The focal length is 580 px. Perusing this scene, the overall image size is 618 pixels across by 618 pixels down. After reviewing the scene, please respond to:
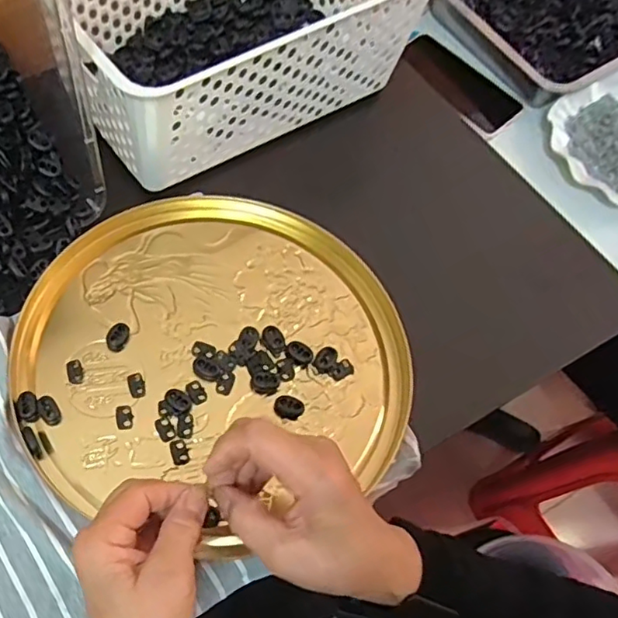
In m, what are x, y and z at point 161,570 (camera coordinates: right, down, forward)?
(-0.075, 0.135, 0.271)

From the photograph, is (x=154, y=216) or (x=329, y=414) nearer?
(x=329, y=414)

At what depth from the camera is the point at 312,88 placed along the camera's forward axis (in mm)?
571

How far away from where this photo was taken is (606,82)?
2.845ft

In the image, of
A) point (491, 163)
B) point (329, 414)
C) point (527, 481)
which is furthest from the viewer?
point (527, 481)

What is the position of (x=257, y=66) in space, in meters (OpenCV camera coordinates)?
(-0.049, -0.175, 0.494)

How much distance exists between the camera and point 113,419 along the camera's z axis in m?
0.402

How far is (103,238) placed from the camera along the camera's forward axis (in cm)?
48.2

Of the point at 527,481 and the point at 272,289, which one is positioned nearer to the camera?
the point at 272,289

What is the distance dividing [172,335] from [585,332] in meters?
0.389

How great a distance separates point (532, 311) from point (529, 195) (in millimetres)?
108

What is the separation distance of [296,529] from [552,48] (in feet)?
2.542

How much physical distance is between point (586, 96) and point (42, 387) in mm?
737

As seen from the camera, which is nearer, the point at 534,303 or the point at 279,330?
the point at 279,330

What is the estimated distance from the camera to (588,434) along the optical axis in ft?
4.389

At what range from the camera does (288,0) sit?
2.189 feet

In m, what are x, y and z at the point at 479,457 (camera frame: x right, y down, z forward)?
(0.345, 0.333, 1.312)

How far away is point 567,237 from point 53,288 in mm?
453

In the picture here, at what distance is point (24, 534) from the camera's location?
13.50 inches

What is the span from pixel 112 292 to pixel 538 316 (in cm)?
41.6

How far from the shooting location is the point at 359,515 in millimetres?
311

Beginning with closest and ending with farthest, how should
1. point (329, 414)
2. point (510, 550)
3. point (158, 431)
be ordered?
point (158, 431) < point (329, 414) < point (510, 550)

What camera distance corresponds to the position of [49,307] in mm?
438
